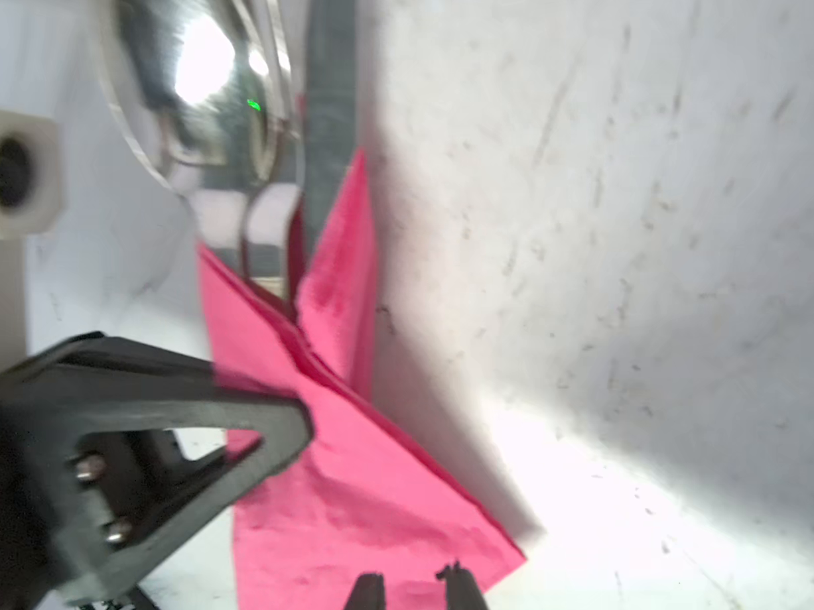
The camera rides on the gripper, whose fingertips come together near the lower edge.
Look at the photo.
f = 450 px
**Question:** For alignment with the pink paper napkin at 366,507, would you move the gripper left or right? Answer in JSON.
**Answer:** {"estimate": "left"}

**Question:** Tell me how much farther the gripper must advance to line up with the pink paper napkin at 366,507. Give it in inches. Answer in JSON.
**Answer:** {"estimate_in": 2}

